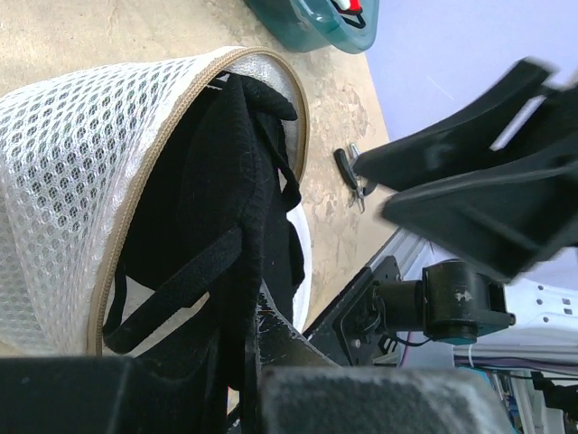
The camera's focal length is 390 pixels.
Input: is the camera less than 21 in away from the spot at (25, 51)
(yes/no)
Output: yes
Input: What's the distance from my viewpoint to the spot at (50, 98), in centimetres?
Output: about 11.9 cm
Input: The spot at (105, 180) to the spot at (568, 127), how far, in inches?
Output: about 8.8 in
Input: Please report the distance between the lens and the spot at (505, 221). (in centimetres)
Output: about 19.9 cm
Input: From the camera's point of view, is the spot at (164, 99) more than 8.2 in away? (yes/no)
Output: no
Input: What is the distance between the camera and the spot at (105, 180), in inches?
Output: about 3.9 in
